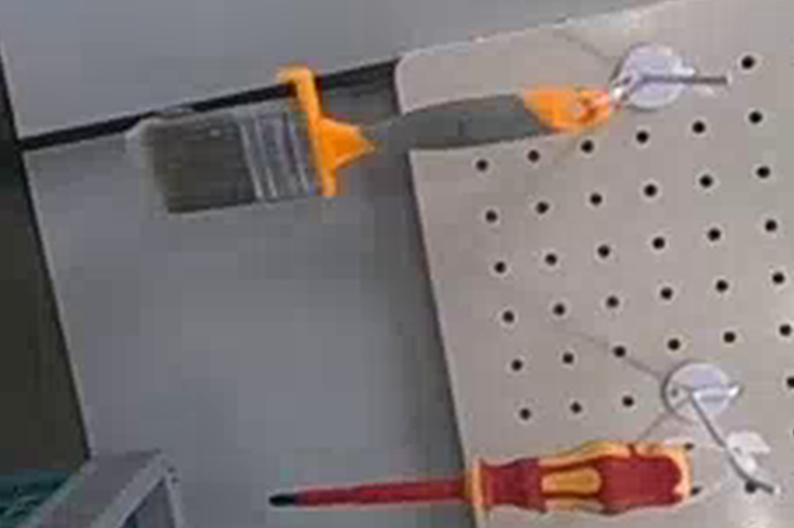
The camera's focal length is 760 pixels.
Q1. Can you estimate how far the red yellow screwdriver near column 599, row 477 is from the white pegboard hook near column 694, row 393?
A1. about 10.7 cm

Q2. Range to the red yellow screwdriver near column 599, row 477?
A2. about 34.2 cm

